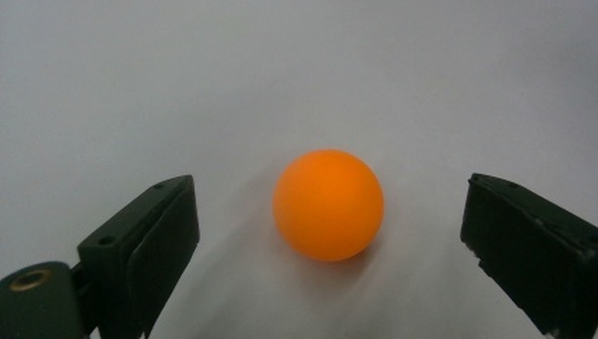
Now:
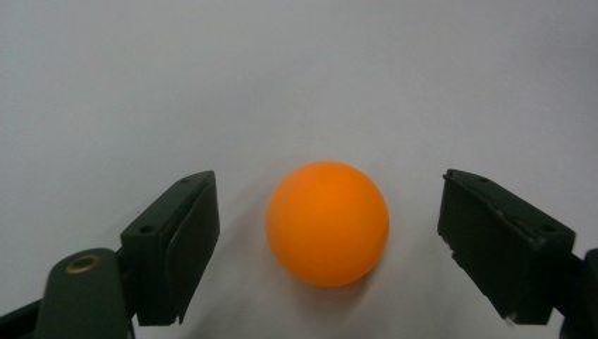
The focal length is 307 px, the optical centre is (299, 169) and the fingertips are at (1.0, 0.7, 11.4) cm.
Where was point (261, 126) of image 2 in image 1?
[263, 125]
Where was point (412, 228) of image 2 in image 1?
[410, 216]
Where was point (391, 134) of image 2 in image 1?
[390, 132]
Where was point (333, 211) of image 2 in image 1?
[334, 194]
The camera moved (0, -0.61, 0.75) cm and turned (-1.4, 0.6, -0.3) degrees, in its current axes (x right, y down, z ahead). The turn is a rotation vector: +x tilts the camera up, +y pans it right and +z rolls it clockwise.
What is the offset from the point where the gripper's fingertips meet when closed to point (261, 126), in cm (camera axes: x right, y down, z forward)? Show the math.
Same point in image 1: (263, 125)
Lens distortion: small
With the camera's turn undone = (263, 125) rotated by (1.4, -0.6, 0.3) degrees = (260, 117)
Shift in y = 117 - 126 = -9 px, too small to triangulate
Depth by eye: about 14.6 cm
Right of the camera = (x - centre x) * depth / focal length = (261 - 299) * 14.6 / 307 = -1.8 cm
Down from the camera = (y - centre y) * depth / focal length = (126 - 169) * 14.6 / 307 = -2.0 cm
From the fingertips = (right, down, depth) - fingertips = (-1.8, -2.0, 14.6) - (1.0, 0.7, 11.4) = (-2.8, -2.7, 3.2) cm
Between the fingers? no
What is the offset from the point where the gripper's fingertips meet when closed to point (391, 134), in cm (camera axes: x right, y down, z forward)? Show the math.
Same point in image 1: (390, 132)
Lens distortion: small
With the camera's turn undone = (390, 132) rotated by (1.4, -0.6, 0.3) degrees = (387, 125)
Shift in y = 125 - 134 = -9 px, too small to triangulate
Depth by eye: about 15.0 cm
Right of the camera = (x - centre x) * depth / focal length = (391 - 299) * 15.0 / 307 = 4.5 cm
Down from the camera = (y - centre y) * depth / focal length = (134 - 169) * 15.0 / 307 = -1.7 cm
From the fingertips = (right, down, depth) - fingertips = (4.5, -1.7, 15.0) - (1.0, 0.7, 11.4) = (3.5, -2.4, 3.6) cm
Between the fingers? no
